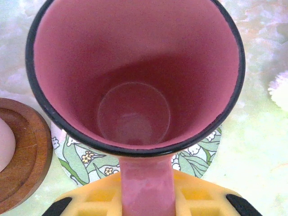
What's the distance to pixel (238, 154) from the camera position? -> 182 millimetres
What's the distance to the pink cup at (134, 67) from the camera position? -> 128 millimetres
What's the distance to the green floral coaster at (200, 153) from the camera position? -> 177 millimetres
